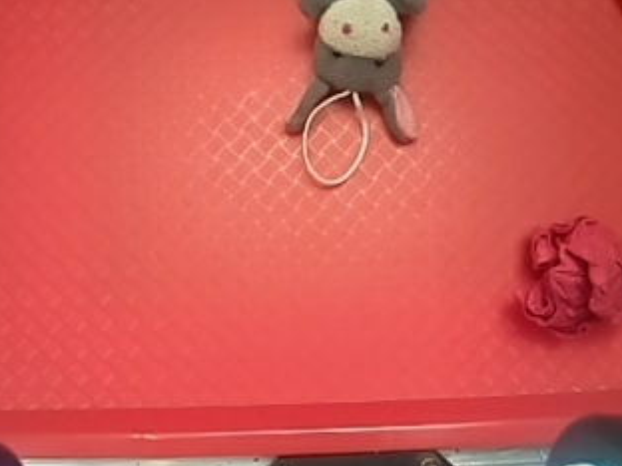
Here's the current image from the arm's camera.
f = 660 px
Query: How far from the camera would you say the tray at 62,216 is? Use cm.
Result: 28.7 cm
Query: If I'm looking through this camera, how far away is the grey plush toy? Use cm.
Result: 26.5 cm
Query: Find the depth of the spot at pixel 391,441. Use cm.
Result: 26.7 cm
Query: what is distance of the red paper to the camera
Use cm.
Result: 25.2 cm
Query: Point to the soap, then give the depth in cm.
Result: not in the image
